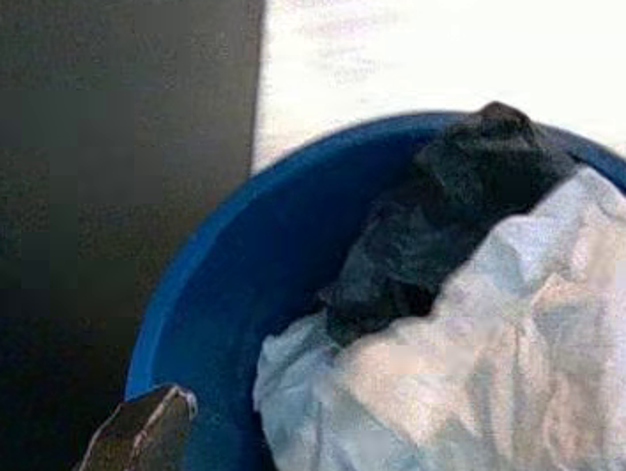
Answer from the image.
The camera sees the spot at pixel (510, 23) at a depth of 31 inches.
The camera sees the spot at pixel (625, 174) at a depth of 13 inches.
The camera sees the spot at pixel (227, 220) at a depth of 16 inches.
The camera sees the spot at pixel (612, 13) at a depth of 30 inches.
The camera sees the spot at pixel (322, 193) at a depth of 17 inches.
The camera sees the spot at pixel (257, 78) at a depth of 32 inches.
